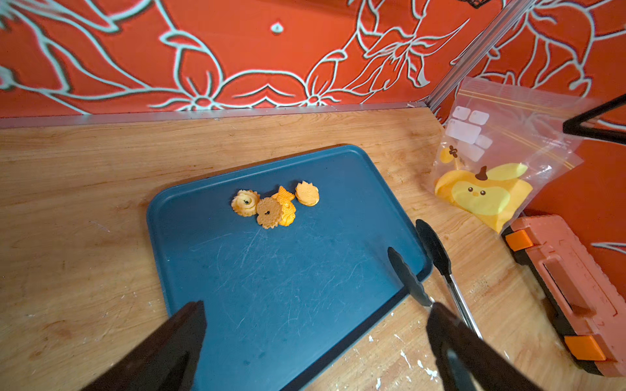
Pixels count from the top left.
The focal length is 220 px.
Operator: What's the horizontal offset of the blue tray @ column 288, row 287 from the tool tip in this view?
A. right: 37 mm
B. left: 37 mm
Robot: B.
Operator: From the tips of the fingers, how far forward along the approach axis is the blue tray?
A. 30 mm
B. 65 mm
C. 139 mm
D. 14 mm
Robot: C.
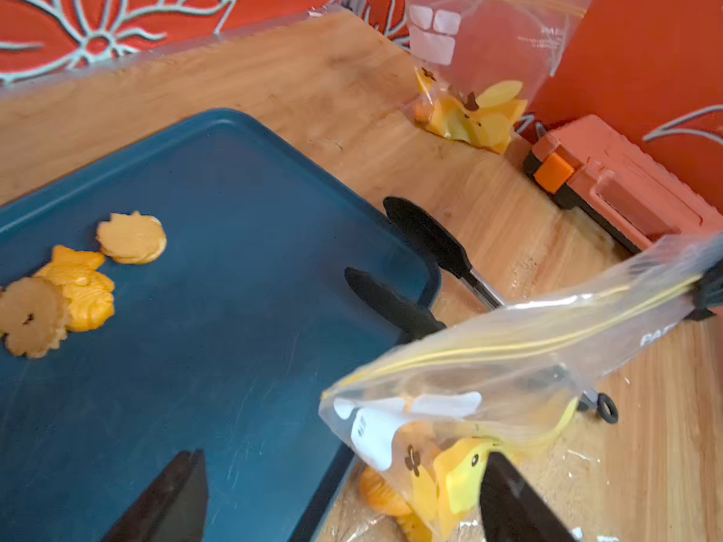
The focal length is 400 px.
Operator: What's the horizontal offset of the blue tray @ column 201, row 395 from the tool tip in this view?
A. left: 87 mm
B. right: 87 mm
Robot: A.
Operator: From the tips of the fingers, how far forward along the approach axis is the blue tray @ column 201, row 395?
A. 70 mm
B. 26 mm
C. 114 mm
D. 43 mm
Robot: C.
